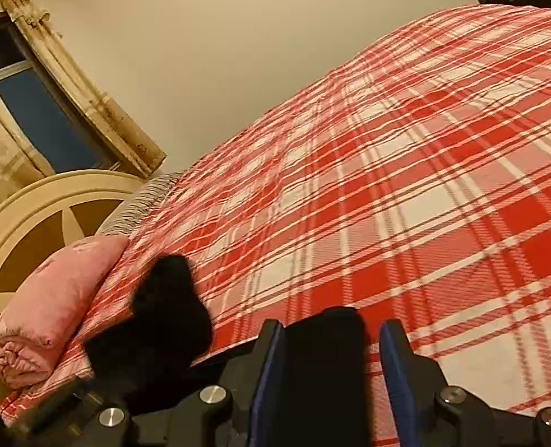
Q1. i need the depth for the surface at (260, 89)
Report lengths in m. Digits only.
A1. 2.24

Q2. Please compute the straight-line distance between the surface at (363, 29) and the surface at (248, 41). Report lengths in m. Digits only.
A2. 0.76

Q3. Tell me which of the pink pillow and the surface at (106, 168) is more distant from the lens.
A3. surface at (106, 168)

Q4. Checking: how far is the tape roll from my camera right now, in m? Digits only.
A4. No tape roll visible.

